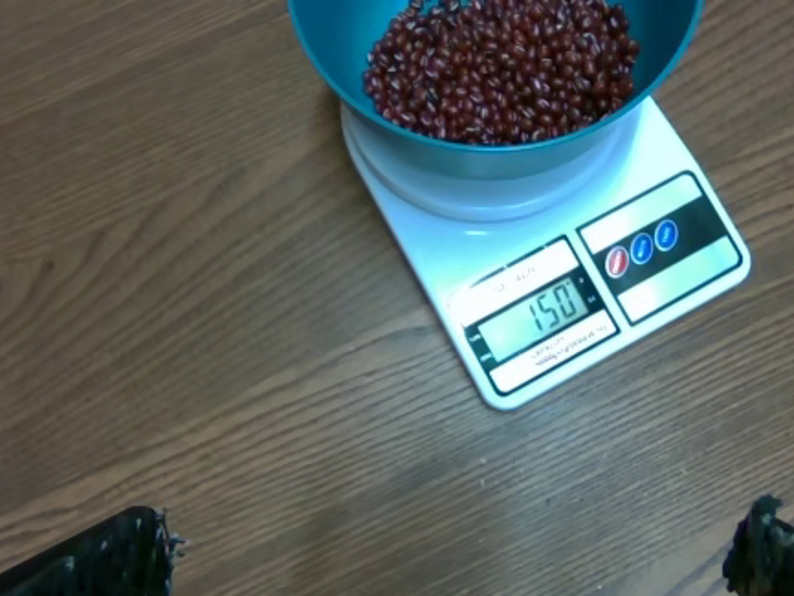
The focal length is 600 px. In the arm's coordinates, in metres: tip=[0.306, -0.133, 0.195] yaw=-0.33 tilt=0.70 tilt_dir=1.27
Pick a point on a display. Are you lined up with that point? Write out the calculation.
Display: at (549, 310)
Where the gripper would land if lowered vertically: (466, 499)
Offset right in the picture ≈ 0.040 m
Offset up in the picture ≈ 0.090 m
Picture right, in the arm's axes = (cos(yaw), sin(yaw)) = (cos(-0.33), sin(-0.33)) = (0.946, -0.324)
Picture up, in the arm's axes = (-sin(yaw), cos(yaw)) = (0.324, 0.946)
Move = offset right · picture right + offset up · picture up = 0.040 · (0.946, -0.324) + 0.090 · (0.324, 0.946) = (0.067, 0.072) m
Goal = tip + move = (0.306, -0.133) + (0.067, 0.072) = (0.373, -0.061) m
Length of the move = √(0.067² + 0.072²) = 0.098 m
Lined up (within 0.02 m)? 0.098 ≥ 0.02, so no
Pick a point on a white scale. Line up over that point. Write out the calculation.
White scale: at (569, 255)
Where the gripper would land if lowered vertically: (466, 499)
Offset right in the picture ≈ 0.051 m
Offset up in the picture ≈ 0.118 m
Picture right, in the arm's axes = (cos(yaw), sin(yaw)) = (cos(-0.33), sin(-0.33)) = (0.946, -0.324)
Picture up, in the arm's axes = (-sin(yaw), cos(yaw)) = (0.324, 0.946)
Move = offset right · picture right + offset up · picture up = 0.051 · (0.946, -0.324) + 0.118 · (0.324, 0.946) = (0.086, 0.095) m
Goal = tip + move = (0.306, -0.133) + (0.086, 0.095) = (0.392, -0.038) m
Length of the move = √(0.086² + 0.095²) = 0.128 m
Lined up before the move (within 0.02 m)? 0.128 ≥ 0.02, so no
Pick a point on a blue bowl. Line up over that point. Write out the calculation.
Blue bowl: at (340, 28)
Where the gripper would land if lowered vertically: (466, 499)
Offset right in the picture ≈ -0.057 m
Offset up in the picture ≈ 0.207 m
Picture right, in the arm's axes = (cos(yaw), sin(yaw)) = (cos(-0.33), sin(-0.33)) = (0.946, -0.324)
Picture up, in the arm's axes = (-sin(yaw), cos(yaw)) = (0.324, 0.946)
Move = offset right · picture right + offset up · picture up = -0.057 · (0.946, -0.324) + 0.207 · (0.324, 0.946) = (0.013, 0.214) m
Goal = tip + move = (0.306, -0.133) + (0.013, 0.214) = (0.319, 0.081) m
Length of the move = √(0.013² + 0.214²) = 0.214 m
Lined up before the move (within 0.02 m)? 0.214 ≥ 0.02, so no
